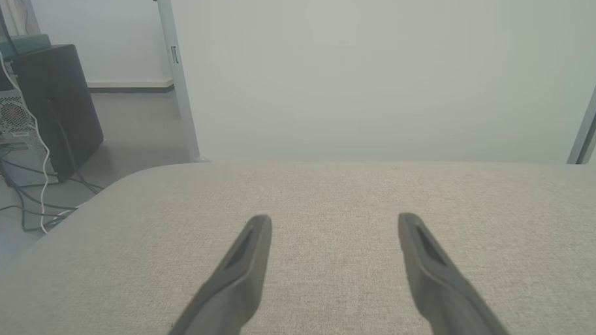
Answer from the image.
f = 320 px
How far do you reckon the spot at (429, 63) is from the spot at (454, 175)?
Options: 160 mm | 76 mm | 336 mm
336 mm
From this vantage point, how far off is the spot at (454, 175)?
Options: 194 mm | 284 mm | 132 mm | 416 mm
416 mm
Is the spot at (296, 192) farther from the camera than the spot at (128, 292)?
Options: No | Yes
Yes
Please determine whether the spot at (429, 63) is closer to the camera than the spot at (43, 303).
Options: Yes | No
No
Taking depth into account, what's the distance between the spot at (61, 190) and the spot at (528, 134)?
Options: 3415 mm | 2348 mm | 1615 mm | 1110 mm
1615 mm
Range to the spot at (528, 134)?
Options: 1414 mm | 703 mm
703 mm
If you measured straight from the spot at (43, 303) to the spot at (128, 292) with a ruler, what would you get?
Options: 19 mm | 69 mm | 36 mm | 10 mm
69 mm
